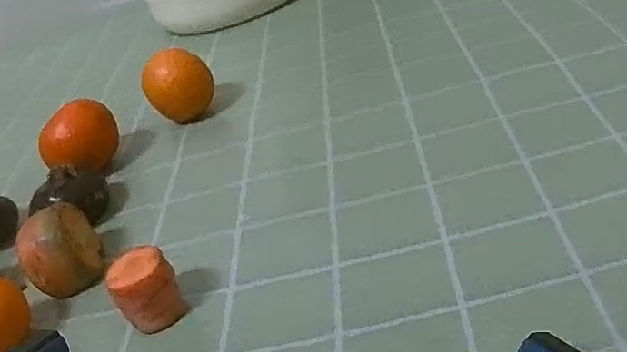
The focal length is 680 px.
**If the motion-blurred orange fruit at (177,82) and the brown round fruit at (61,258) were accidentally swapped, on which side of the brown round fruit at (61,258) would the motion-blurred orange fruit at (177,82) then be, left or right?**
left

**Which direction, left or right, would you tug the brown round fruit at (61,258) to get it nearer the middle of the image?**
right

